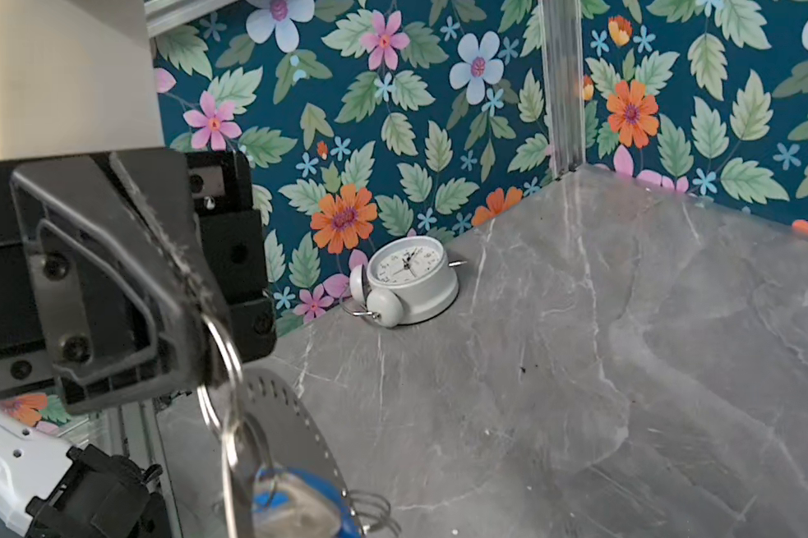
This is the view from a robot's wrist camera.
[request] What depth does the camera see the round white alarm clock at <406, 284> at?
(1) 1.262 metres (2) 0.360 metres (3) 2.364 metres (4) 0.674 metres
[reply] (4) 0.674 metres
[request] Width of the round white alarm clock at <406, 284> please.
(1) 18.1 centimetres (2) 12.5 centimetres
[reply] (2) 12.5 centimetres
